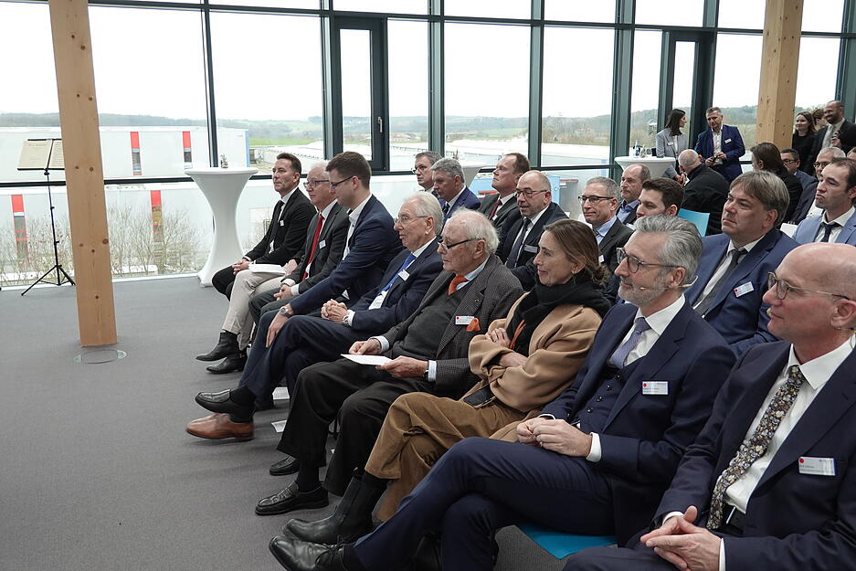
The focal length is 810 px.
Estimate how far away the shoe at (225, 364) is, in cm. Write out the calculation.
Edges: (207, 371), (246, 356)
Physical size across the line of sight: about 27.4 cm
Apparent size = sqrt((246 - 207)^2 + (371 - 356)^2) = 42 px
Depth = focal length * physical size / apparent size = 810 * 27.4 / 42 = 528.4 cm
